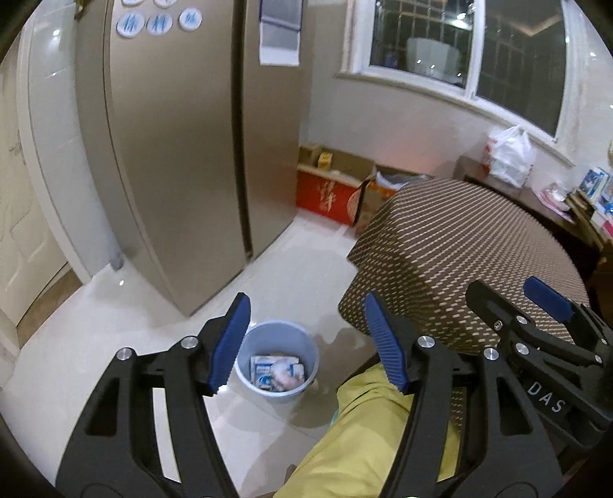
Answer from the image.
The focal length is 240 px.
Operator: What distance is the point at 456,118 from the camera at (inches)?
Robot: I'd say 40 in.
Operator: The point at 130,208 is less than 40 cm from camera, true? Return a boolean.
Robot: False
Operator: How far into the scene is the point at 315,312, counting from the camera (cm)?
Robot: It's roughly 102 cm from the lens.
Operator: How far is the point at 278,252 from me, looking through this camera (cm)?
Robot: Close to 131 cm.
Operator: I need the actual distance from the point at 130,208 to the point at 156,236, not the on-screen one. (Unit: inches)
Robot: It's about 5 in.
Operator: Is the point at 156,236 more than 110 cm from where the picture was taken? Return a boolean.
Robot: False
